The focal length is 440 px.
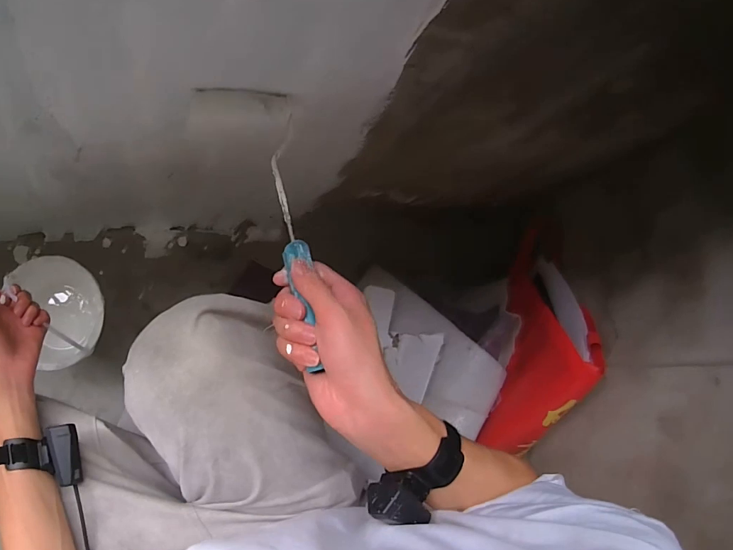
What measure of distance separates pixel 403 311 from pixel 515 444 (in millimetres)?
400

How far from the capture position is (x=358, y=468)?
52.2cm

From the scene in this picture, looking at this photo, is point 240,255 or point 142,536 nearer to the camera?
point 142,536

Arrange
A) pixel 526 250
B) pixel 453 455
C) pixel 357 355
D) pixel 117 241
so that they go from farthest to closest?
1. pixel 526 250
2. pixel 117 241
3. pixel 453 455
4. pixel 357 355

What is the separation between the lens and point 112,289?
793 millimetres

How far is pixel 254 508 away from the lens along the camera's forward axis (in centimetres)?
41.7

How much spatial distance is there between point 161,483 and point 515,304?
75.0cm

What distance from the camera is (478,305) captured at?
3.417ft

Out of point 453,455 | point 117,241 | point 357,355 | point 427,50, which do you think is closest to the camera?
point 357,355

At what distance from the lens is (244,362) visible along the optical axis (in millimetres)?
386

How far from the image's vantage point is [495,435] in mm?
903

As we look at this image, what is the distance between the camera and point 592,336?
30.70 inches

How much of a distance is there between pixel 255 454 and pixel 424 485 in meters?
0.16

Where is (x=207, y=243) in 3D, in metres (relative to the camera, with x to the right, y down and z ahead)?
(-0.329, -0.067, 0.866)

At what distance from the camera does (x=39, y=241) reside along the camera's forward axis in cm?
71.1

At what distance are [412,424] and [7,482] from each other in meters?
0.41

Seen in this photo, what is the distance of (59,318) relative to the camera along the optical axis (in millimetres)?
626

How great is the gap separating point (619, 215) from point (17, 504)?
1.11m

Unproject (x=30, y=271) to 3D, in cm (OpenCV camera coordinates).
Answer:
(-50.8, -1.1, 52.4)

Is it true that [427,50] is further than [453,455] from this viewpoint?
Yes

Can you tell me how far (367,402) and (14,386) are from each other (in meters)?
0.39

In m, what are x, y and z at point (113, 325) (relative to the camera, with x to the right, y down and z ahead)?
(-0.528, 0.107, 0.802)
